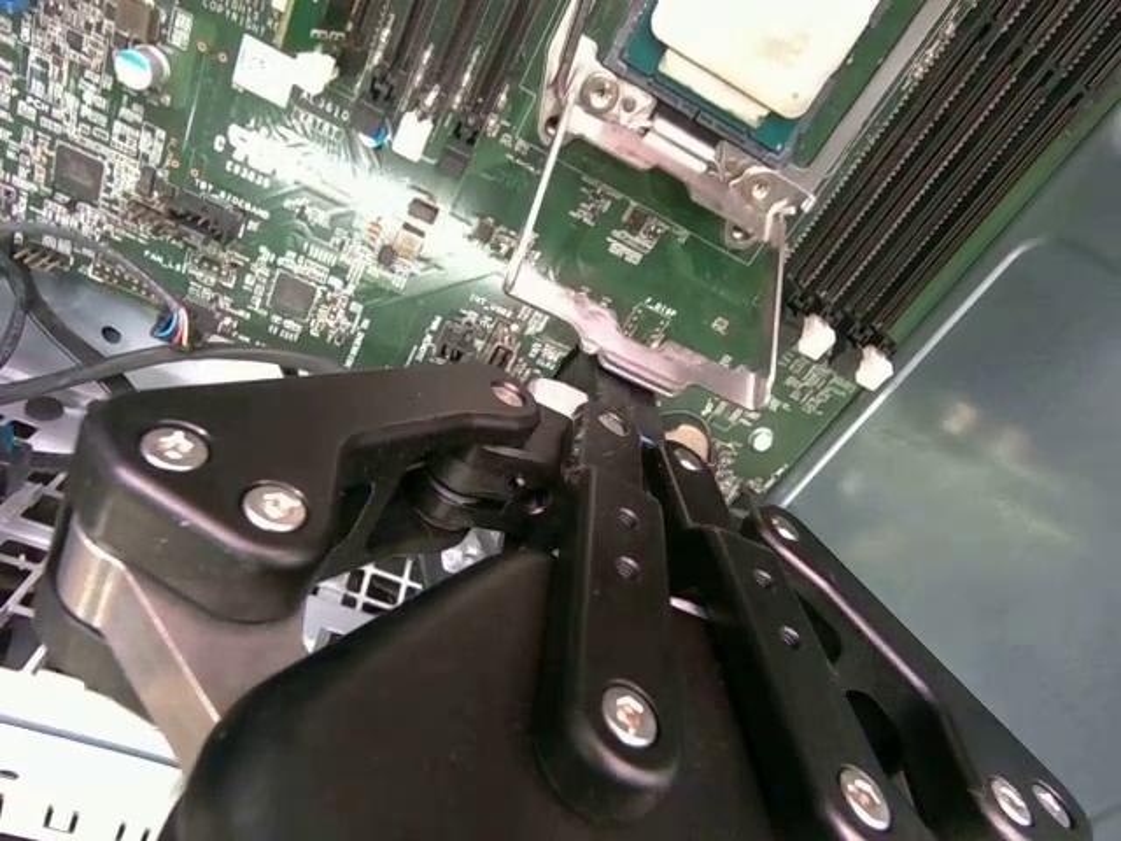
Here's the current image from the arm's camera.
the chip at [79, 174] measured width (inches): 0.5
